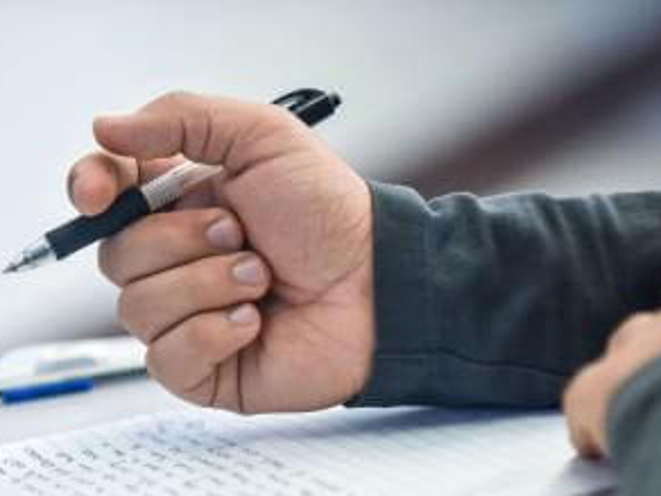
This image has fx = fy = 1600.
more distant: the document seen at (229, 490) or the blue pen seen at (16, 392): blue pen
the cuff of sleeve seen at (399, 297) depth (millimeters): 683
pixel (607, 302) z distance from camera (millimeters): 689
lens-to-pixel (279, 195) distance (millimeters): 699
pixel (315, 175) depth (millimeters): 699
range the cuff of sleeve seen at (399, 297) to the blue pen seen at (16, 392) (millimeters): 241
